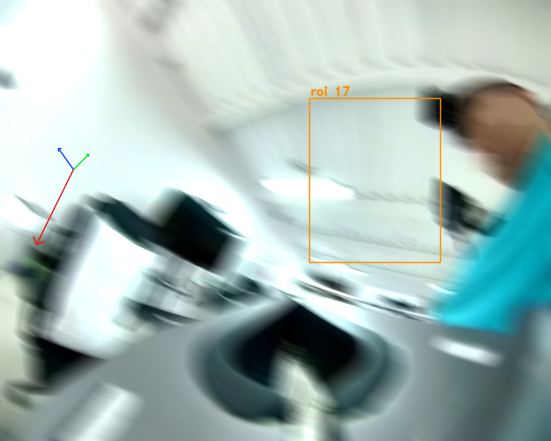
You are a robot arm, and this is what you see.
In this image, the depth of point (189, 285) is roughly 2.36m.
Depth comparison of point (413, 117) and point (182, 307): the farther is point (182, 307).
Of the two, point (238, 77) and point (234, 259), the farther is point (234, 259).
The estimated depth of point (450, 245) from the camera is 2.00m.
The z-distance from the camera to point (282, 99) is 1.39m.
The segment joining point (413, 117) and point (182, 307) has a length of 3.74m.
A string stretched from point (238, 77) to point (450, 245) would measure 4.13m.
